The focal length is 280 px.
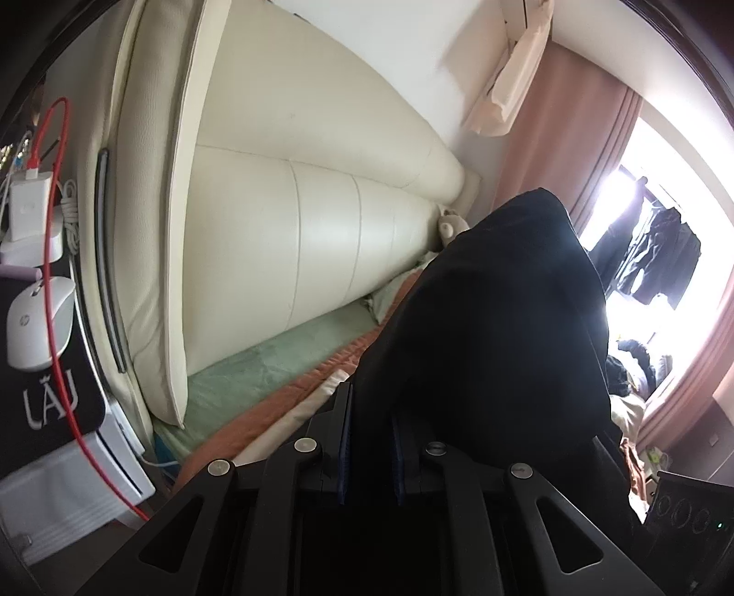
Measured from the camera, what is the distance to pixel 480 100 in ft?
3.449

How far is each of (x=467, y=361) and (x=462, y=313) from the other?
17mm

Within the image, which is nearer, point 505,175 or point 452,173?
point 452,173

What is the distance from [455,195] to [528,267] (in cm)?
143.4

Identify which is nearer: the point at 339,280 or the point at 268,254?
the point at 268,254

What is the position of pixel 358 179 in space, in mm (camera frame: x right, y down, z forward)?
(-23, -328, 608)

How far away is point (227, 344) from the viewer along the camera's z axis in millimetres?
449

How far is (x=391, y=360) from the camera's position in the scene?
101 millimetres

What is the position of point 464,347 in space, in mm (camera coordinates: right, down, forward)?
(35, 10, 97)

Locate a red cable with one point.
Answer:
[46,263]

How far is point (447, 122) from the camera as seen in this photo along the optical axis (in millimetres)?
1032

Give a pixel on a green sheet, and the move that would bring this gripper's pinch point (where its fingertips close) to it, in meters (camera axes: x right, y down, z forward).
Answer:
[257, 367], offset (-0.226, 0.064, 0.414)

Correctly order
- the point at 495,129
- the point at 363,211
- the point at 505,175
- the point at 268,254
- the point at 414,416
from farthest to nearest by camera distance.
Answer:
the point at 505,175 → the point at 495,129 → the point at 363,211 → the point at 268,254 → the point at 414,416

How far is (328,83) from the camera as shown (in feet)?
1.147

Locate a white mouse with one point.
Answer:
(39,321)

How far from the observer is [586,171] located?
3.502 feet

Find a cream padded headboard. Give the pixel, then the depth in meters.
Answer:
(285, 220), 0.431 meters

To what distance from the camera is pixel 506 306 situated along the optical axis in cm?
9.7

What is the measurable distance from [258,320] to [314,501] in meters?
0.459

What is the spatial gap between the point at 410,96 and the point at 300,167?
0.604 metres

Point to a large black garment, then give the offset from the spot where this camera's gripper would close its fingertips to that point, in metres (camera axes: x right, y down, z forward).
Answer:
[496,330], offset (0.047, -0.031, -0.034)

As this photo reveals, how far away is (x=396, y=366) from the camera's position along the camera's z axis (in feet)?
0.328
